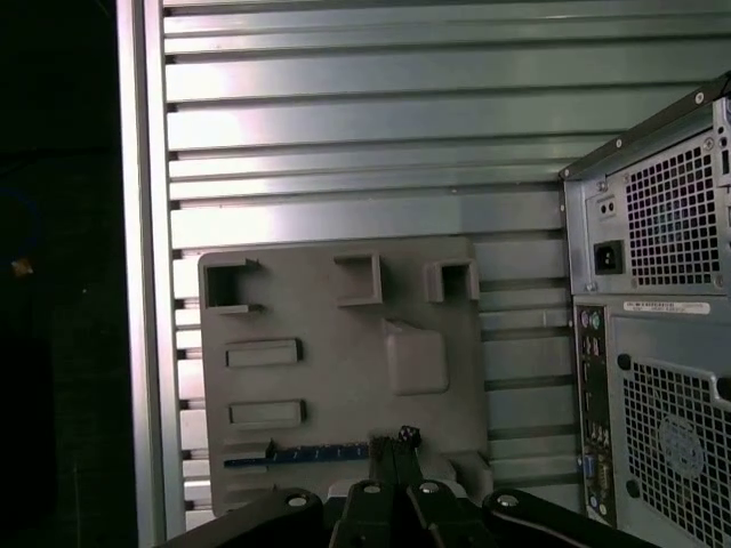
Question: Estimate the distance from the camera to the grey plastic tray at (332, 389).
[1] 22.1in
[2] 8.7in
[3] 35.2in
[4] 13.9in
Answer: 4

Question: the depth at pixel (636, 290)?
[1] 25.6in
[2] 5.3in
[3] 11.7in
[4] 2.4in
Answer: 3

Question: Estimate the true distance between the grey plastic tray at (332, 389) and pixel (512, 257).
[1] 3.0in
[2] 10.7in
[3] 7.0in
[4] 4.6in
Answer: 3

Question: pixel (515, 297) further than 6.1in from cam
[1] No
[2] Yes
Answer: 2

